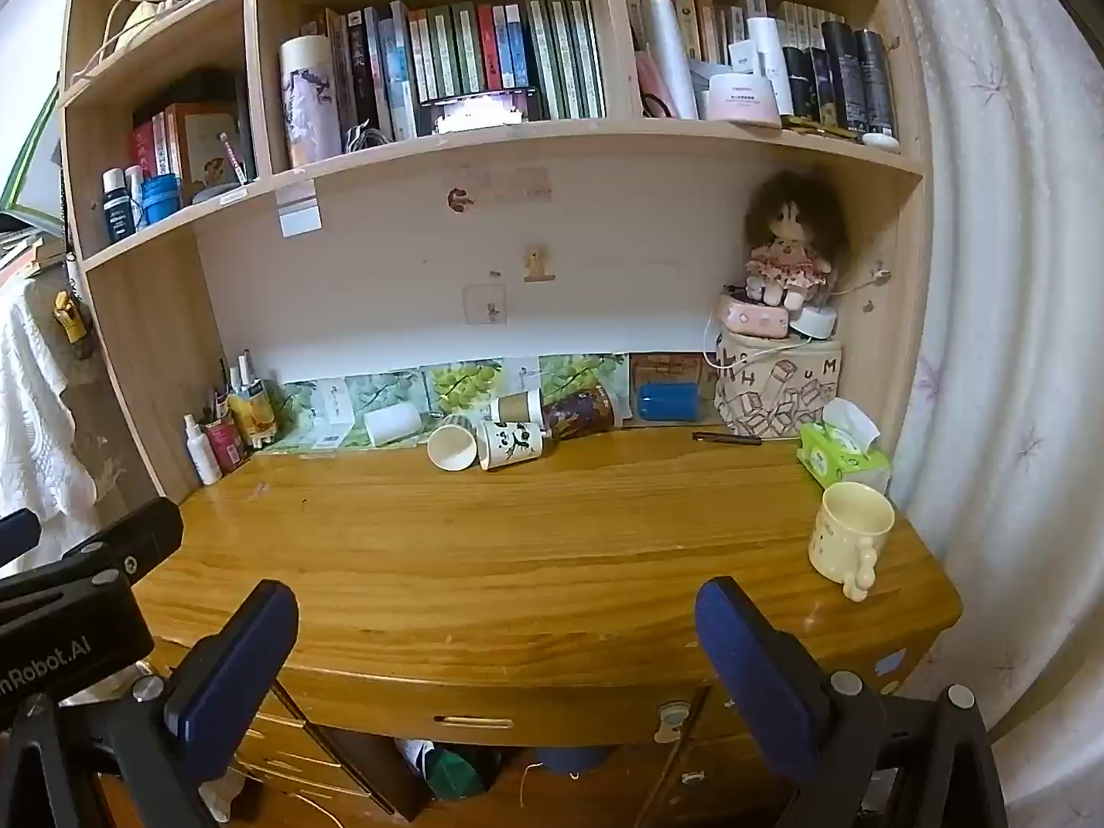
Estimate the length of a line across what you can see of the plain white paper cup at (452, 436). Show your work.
Actual size ≈ 8.6 cm
Endpoints: (452, 415), (452, 471)
Size in pixels = 471 - 415 = 56 px
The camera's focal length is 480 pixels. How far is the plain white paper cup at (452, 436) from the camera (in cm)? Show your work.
Distance = focal length × actual size / size in pixels = 480 × 8.6 / 56 = 73.7 cm
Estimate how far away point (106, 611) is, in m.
0.073
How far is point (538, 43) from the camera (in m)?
0.442
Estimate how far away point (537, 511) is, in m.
0.620
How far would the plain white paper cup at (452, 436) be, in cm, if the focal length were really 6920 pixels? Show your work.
Distance = focal length × actual size / size in pixels = 6920 × 8.6 / 56 = 1062.7 cm
